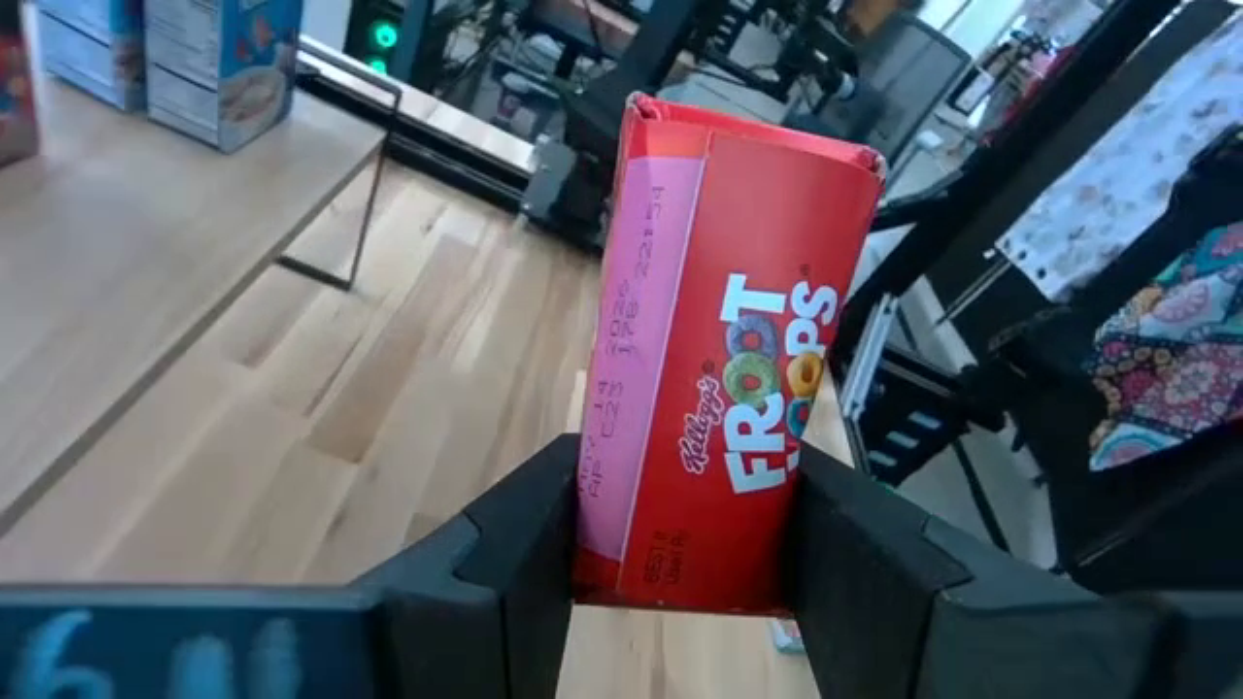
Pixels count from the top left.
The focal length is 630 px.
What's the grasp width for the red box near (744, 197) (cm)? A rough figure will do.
Roughly 3 centimeters
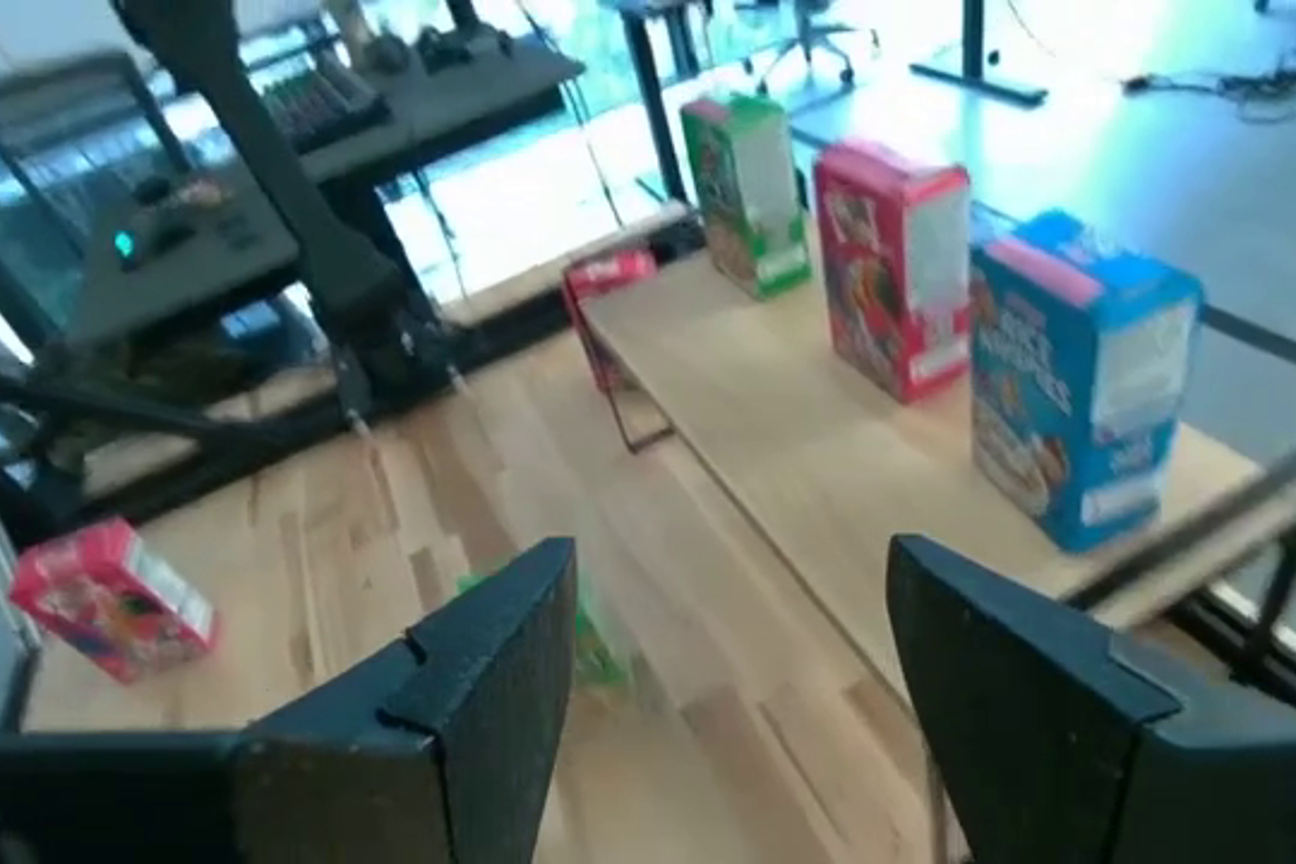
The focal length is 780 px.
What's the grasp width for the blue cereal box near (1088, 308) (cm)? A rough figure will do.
Roughly 8 centimeters
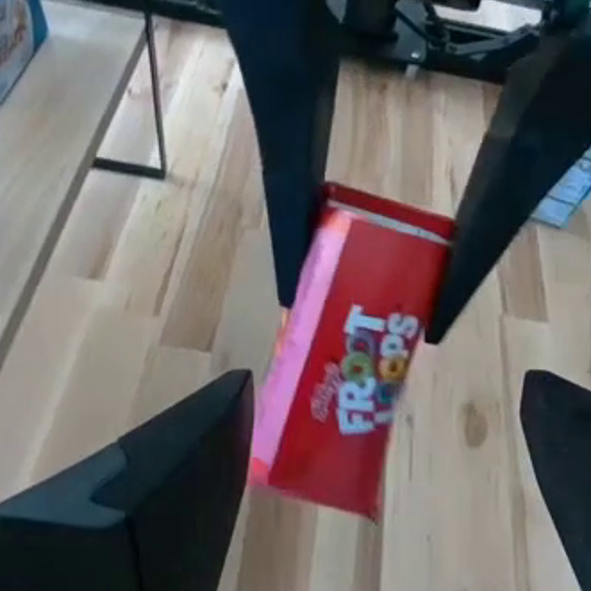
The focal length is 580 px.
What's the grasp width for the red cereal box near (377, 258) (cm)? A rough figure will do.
Roughly 3 centimeters
